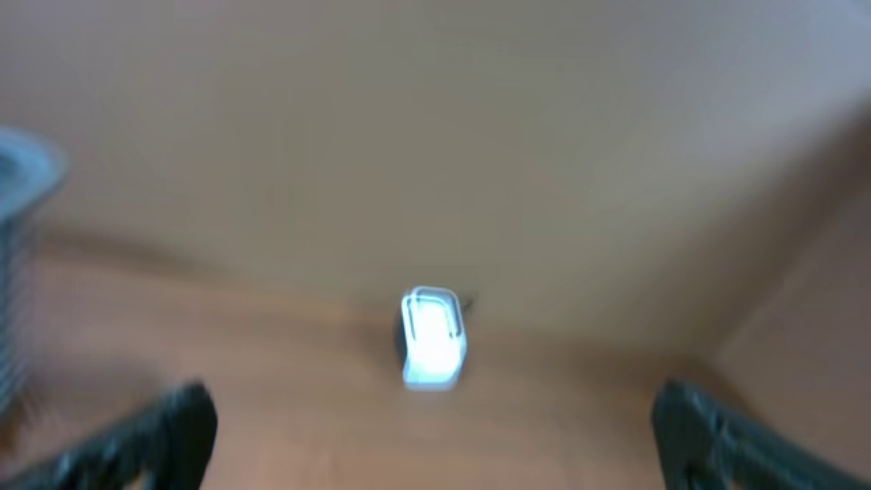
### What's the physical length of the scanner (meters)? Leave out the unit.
0.170

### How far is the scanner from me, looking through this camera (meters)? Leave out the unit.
0.690

